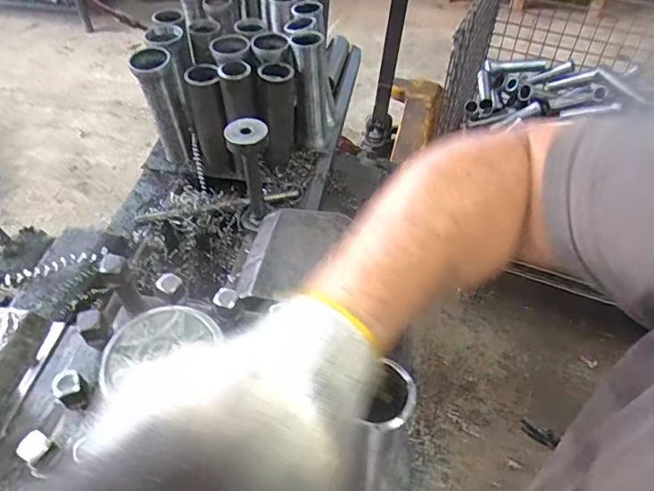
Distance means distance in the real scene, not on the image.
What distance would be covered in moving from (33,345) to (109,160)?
5.835 feet

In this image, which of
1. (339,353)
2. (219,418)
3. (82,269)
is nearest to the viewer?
(219,418)

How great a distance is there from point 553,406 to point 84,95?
96.46 inches

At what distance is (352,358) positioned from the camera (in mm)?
204

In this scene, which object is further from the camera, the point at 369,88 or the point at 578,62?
the point at 369,88

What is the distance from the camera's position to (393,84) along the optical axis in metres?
1.689

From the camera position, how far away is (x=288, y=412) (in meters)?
0.176

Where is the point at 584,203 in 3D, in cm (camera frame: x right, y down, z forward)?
(14.1, -2.3, 27.3)

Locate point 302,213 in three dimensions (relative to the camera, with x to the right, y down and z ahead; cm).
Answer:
(-2.9, -3.7, 58.6)

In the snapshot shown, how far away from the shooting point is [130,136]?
223.3cm

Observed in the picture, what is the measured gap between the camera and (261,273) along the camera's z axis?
0.532 metres

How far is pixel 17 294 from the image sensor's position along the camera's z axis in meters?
0.643

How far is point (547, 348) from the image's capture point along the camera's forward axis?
1.559 meters

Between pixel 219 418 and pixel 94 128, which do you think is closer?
pixel 219 418

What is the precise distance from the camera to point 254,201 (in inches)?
28.28

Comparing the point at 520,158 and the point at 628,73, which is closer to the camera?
the point at 520,158

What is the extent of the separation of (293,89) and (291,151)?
0.312 ft

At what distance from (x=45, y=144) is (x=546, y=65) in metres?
2.036

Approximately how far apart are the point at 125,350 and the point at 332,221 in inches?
11.69

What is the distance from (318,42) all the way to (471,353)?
1.135 meters

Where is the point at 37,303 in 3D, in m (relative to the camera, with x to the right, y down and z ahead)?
(-0.360, 0.072, 0.626)

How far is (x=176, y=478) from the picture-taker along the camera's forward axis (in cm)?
15.2

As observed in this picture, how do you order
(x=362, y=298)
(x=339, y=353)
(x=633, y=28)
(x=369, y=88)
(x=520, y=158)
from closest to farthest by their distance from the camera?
(x=339, y=353) → (x=362, y=298) → (x=520, y=158) → (x=633, y=28) → (x=369, y=88)
